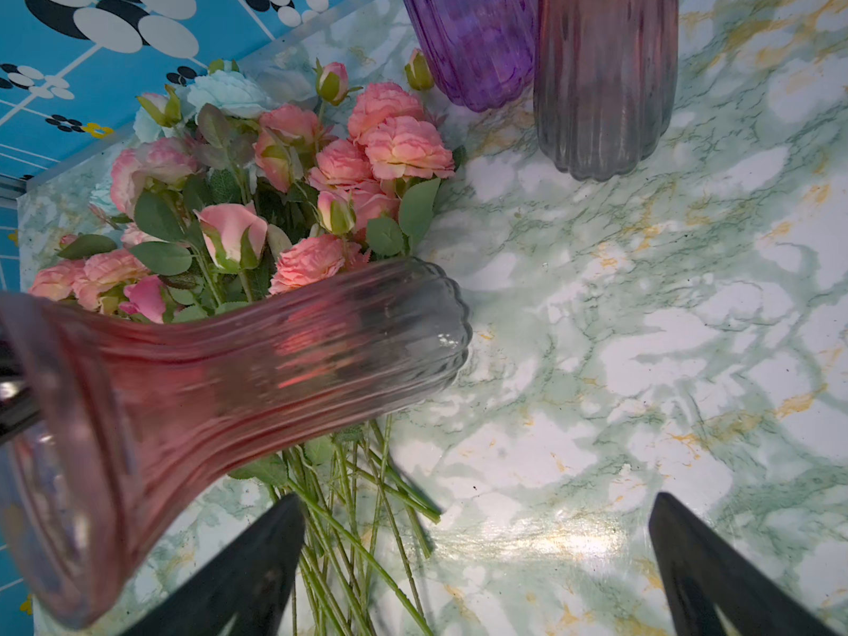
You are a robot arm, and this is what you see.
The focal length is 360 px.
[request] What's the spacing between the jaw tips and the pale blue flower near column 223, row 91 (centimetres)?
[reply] 36
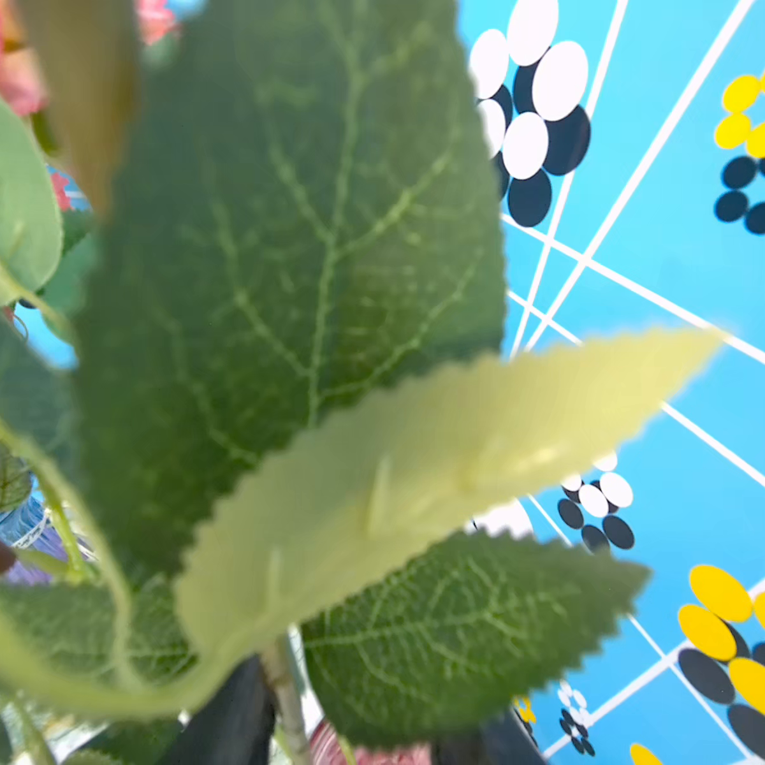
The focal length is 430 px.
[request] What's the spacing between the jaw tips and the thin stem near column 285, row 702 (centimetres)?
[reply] 2
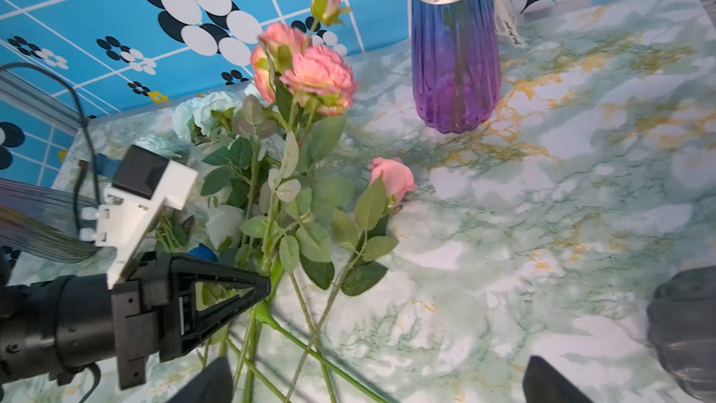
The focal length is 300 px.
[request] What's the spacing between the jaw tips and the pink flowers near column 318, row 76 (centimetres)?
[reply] 20
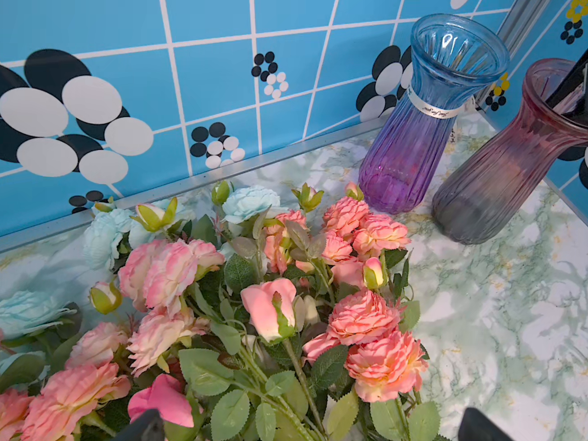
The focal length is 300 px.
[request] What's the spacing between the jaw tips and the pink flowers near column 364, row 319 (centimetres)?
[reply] 21
